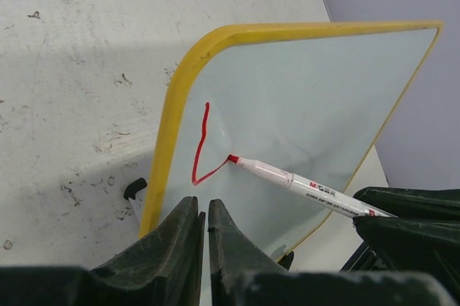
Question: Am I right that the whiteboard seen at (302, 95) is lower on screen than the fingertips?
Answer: no

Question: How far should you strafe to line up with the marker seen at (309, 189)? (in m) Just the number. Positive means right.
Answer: 0.053

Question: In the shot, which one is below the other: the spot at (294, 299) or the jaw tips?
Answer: the spot at (294, 299)

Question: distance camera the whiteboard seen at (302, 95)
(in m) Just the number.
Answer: 0.203

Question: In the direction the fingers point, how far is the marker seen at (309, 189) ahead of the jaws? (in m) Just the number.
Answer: 0.027

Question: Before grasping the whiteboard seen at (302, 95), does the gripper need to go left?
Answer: no

